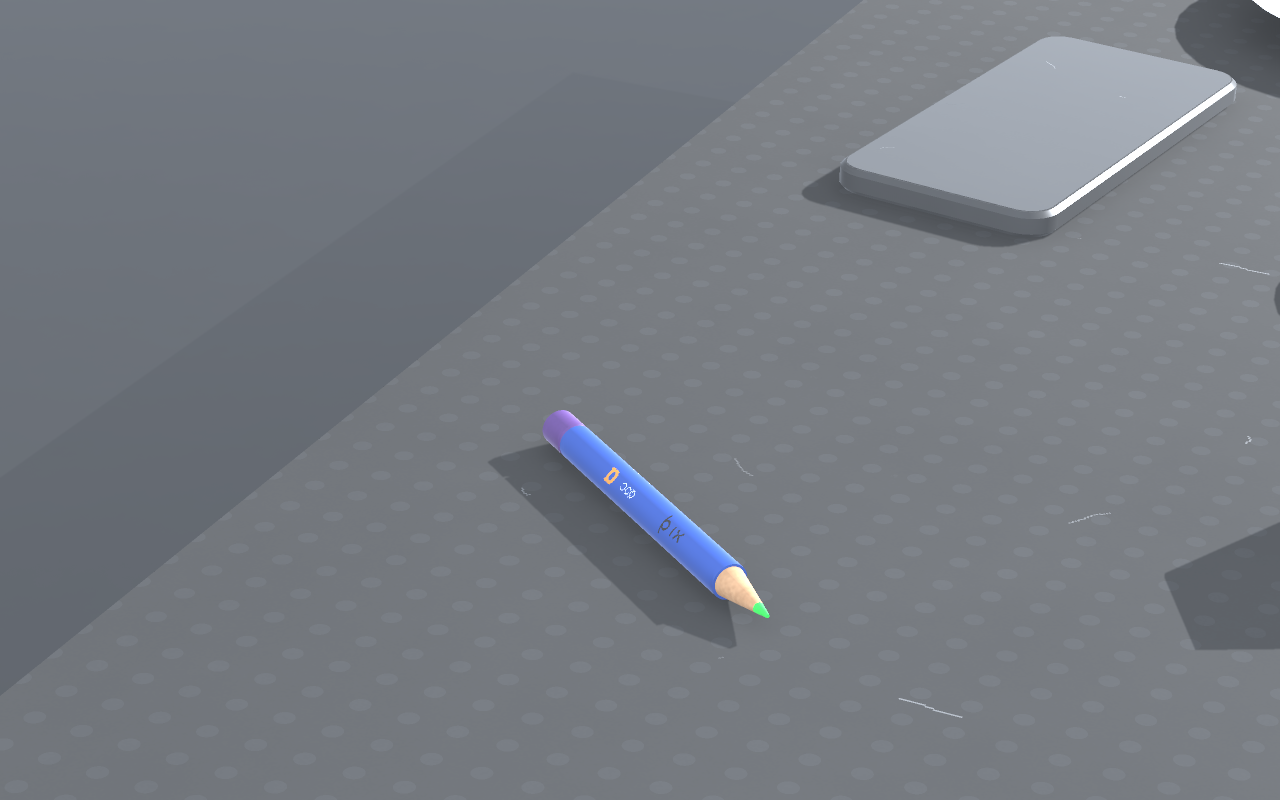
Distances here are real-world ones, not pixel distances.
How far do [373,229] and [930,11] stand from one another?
2168mm

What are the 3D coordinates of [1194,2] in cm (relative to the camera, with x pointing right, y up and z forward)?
(19.9, 14.2, 110.6)

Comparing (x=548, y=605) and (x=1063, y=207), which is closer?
(x=548, y=605)

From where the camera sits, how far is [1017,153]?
3.113 feet

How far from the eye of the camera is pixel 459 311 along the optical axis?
3047mm

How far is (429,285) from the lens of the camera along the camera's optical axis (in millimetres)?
3101

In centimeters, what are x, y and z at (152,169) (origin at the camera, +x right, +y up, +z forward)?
(-53.0, 25.1, 335.8)

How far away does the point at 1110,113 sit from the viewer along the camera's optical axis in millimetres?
981

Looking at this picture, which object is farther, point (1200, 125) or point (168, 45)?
point (168, 45)

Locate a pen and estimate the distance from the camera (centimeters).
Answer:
(652, 511), 73.7 centimeters

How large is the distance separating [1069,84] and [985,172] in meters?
0.085

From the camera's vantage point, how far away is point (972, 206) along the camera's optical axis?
0.914 metres

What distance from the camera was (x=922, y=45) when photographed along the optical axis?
1.059 m

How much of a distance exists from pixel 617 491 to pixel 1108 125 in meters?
0.291

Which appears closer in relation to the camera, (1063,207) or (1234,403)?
(1234,403)

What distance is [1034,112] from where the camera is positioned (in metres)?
0.981

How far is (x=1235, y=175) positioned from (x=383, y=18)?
2927 mm

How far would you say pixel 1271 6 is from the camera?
105.6cm
